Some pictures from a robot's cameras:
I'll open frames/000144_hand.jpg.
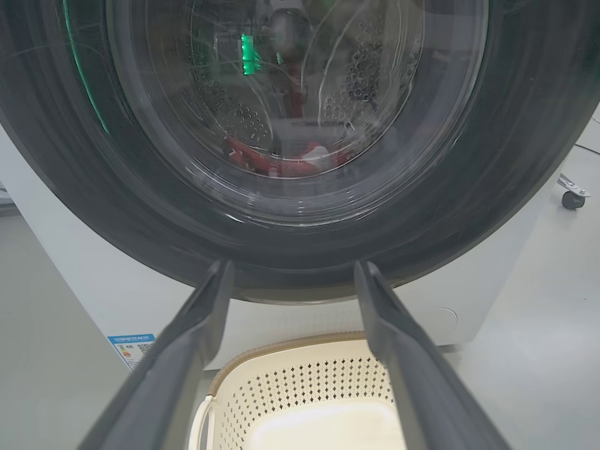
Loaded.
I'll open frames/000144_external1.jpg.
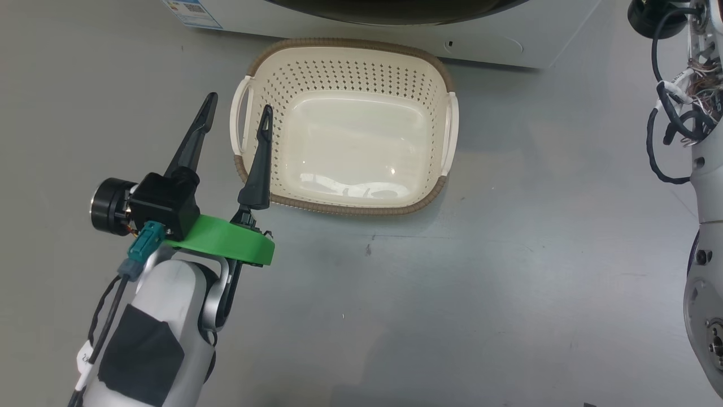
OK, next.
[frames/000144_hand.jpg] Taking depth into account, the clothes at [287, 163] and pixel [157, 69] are 153 mm apart.
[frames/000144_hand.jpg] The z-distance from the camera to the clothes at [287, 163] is 350 mm.
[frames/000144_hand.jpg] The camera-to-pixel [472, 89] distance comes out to 262 mm.
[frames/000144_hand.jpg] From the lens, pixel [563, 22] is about 203 mm away.
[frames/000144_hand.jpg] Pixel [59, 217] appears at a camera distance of 301 mm.
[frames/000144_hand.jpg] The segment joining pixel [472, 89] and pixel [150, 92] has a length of 281 mm.
